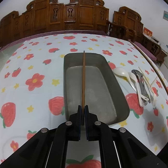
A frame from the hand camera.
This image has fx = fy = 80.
Q: what's the real distance the white cloth near (35, 67) to the surface at (24, 100)
A: 13.8 centimeters B: 6.5 centimeters
A: A
Q: what's the real distance the empty metal tray near (102, 92) to the surface at (124, 26)
A: 314.6 centimeters B: 162.7 centimeters C: 84.1 centimeters D: 43.5 centimeters
A: C
Q: what's the real distance the surface at (111, 29) to the surface at (138, 57)
A: 159.8 centimeters B: 110.9 centimeters C: 76.9 centimeters
A: C
Q: what's the real distance the surface at (72, 125) to the surface at (116, 55)
A: 18.7 centimeters B: 4.4 centimeters C: 9.1 centimeters D: 38.5 centimeters
A: D
Q: Is it the white cloth near (35, 67) or the empty metal tray near (102, 92) that's farther from the camera?
A: the white cloth B: the empty metal tray
A: A
Q: Are the camera and the surface at (111, 29) separated by more than 200 centimeters?
A: No B: Yes
A: A
